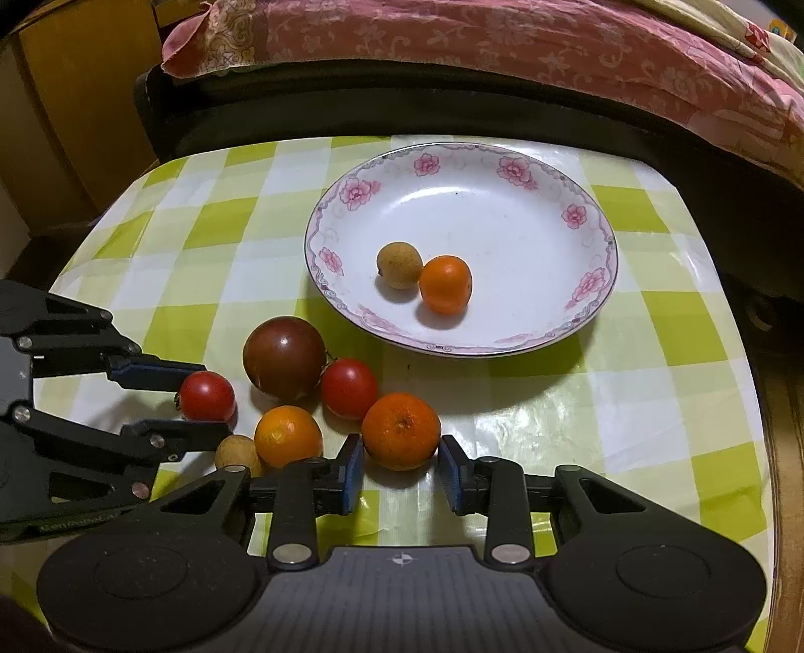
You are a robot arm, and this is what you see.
What's the z-distance of the small tan round fruit @ (400, 263) from the camera? I need it in m. Return JSON. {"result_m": 0.194}
Would you mind estimating how wide the small tan round fruit @ (400, 263) is? I need it in m. Return JSON. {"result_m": 0.025}
